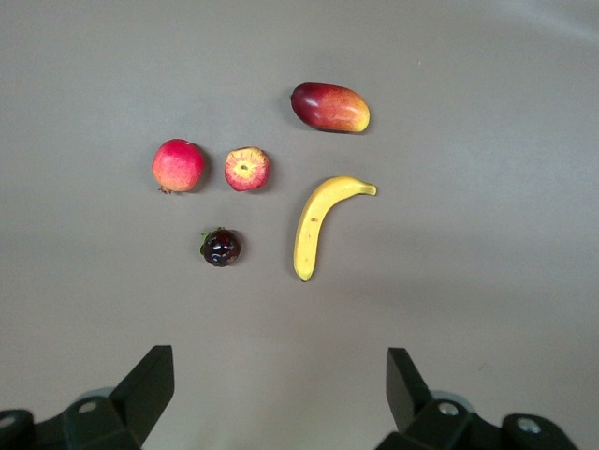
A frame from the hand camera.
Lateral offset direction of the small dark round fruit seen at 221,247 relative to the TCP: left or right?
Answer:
left
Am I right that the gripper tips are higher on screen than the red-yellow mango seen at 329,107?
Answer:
no
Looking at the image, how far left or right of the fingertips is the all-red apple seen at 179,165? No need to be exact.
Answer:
17 centimetres left
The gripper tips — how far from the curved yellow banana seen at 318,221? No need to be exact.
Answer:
about 41 centimetres
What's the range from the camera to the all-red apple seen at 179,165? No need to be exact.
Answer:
about 53 centimetres
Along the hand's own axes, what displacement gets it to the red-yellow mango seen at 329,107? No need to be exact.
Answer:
5 centimetres right; 21 centimetres up; 38 centimetres forward
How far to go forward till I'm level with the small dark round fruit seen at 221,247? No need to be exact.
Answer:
about 41 centimetres
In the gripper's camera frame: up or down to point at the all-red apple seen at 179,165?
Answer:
up
